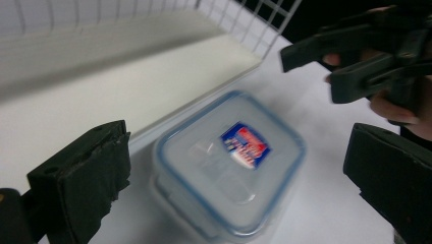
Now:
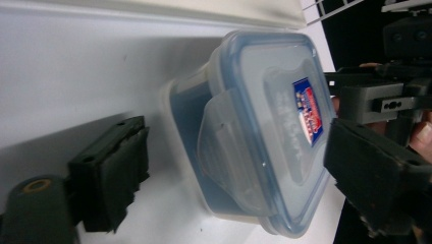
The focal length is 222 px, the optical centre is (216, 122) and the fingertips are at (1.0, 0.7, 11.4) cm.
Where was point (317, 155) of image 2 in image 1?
[266, 172]
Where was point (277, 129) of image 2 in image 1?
[208, 176]
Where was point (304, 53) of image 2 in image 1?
[233, 104]
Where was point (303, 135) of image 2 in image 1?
[240, 167]
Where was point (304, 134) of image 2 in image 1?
[241, 165]
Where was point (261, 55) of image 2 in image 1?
[182, 138]
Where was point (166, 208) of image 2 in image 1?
out of view
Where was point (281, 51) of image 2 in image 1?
[203, 122]
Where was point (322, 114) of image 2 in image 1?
[267, 137]
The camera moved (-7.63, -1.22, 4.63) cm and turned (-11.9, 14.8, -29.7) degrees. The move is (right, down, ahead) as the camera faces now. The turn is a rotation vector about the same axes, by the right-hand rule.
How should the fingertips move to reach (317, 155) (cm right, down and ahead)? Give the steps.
In image 1: (266, 172)
Lens distortion: small
Corrected for the turn = (266, 172) rotated by (11.9, -14.8, 29.7) degrees = (191, 129)
Parallax in x = 191 - 317 = -126 px
Pixels from centre = 191 - 216 = -25 px
Depth = (focal length * move right - pixels from centre * move ahead) / parallax = (222 * (-7.63) - (-25) * 4.63) / (-126) = (-1693.86 - (-115.75)) / (-126) = -1578.11 / (-126) = 12.5 cm
Right of the camera = (x - centre x) * depth / focal length = (317 - 216) * 12.5 / 222 = 5.7 cm
Down from the camera = (y - centre y) * depth / focal length = (155 - 122) * 12.5 / 222 = 1.9 cm
From the fingertips = (right, down, depth) - fingertips = (5.7, 1.9, 12.5) - (1.0, 0.7, 11.4) = (4.7, 1.2, 1.1) cm
Would the fingertips close on that exact spot? maybe
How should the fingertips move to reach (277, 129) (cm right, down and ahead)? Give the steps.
In image 1: (208, 176)
Lens distortion: small
Corrected for the turn = (208, 176) rotated by (11.9, -14.8, 29.7) degrees = (137, 106)
Parallax in x = 137 - 277 = -140 px
Pixels from centre = 137 - 216 = -79 px
Depth = (focal length * move right - pixels from centre * move ahead) / parallax = (222 * (-7.63) - (-79) * 4.63) / (-140) = (-1693.86 - (-365.77)) / (-140) = -1328.09 / (-140) = 9.5 cm
Right of the camera = (x - centre x) * depth / focal length = (277 - 216) * 9.5 / 222 = 2.6 cm
Down from the camera = (y - centre y) * depth / focal length = (129 - 122) * 9.5 / 222 = 0.3 cm
From the fingertips = (right, down, depth) - fingertips = (2.6, 0.3, 9.5) - (1.0, 0.7, 11.4) = (1.6, -0.4, -1.9) cm
Would the fingertips close on that exact spot? yes
